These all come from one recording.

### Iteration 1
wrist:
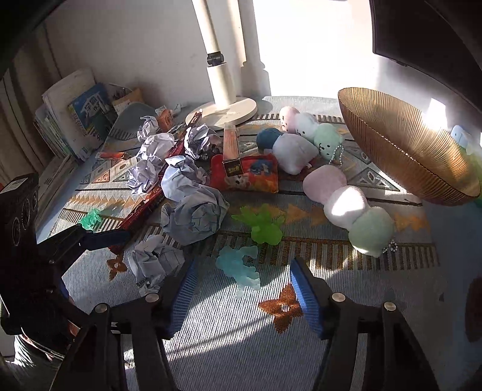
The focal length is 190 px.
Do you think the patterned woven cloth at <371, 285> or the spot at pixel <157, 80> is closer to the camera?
The patterned woven cloth at <371, 285>.
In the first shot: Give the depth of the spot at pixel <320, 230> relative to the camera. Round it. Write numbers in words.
Seventeen centimetres.

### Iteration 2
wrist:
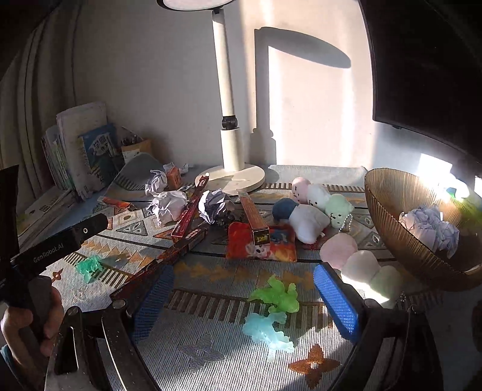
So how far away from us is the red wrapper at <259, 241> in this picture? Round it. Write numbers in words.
Nineteen centimetres.
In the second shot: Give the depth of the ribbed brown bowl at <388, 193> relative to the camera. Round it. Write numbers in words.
Twenty-six centimetres.

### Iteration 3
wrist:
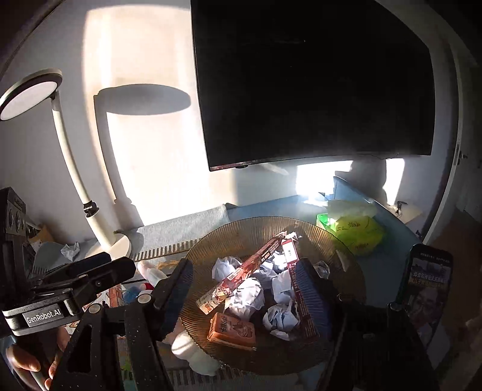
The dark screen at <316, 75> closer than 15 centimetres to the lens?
No.
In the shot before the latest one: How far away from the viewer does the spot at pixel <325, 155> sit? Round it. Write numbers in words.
Forty-three centimetres.
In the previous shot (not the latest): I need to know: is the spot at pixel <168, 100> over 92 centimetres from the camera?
No.
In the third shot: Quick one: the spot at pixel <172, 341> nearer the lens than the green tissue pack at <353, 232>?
Yes.
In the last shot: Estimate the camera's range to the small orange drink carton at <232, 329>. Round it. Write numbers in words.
Twenty centimetres.
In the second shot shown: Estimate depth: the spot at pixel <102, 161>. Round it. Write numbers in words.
Forty-eight centimetres.
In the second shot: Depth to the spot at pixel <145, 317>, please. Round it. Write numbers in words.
Seven centimetres.
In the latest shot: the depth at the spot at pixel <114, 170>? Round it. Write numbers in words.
Thirty-seven centimetres.
